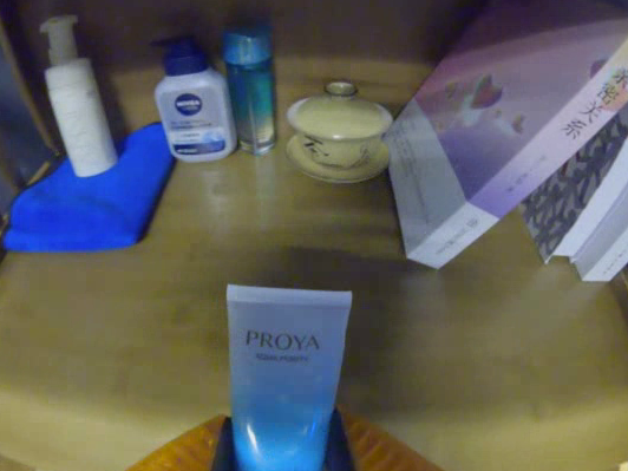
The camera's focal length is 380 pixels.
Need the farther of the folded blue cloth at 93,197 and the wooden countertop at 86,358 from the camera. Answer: The folded blue cloth
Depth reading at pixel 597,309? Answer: 8.7 inches
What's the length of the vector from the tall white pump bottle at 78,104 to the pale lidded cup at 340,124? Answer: 8.8 inches
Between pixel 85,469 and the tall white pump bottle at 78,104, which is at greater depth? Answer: The tall white pump bottle at 78,104
